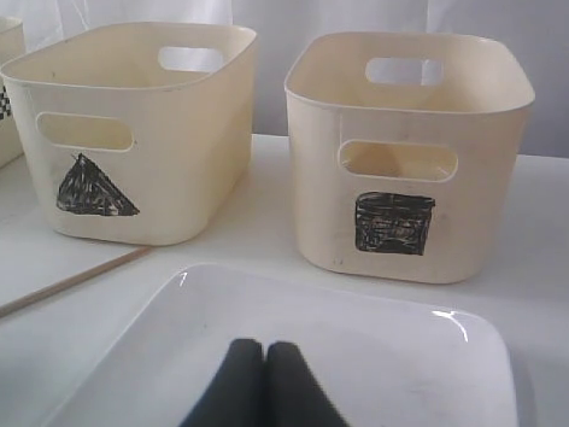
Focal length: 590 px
Operator: Hit the square bin at (482, 198) from its left side, as seen in the image: would it move toward the picture's middle?
Robot: no
Operator: Would swinging the camera left bring the square bin at (482, 198) closer to the middle of the image?
Robot: no
